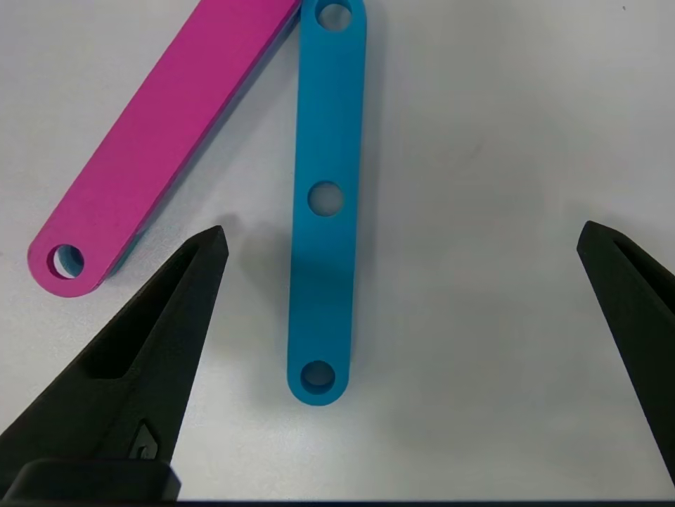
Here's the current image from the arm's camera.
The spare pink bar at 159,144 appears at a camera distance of 125mm.
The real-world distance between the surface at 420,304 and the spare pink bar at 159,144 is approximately 87mm.
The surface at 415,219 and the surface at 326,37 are 56mm apart.
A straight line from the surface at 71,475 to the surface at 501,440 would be 122mm long.
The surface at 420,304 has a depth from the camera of 139mm.
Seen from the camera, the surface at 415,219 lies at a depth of 138mm.
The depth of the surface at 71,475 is 63mm.
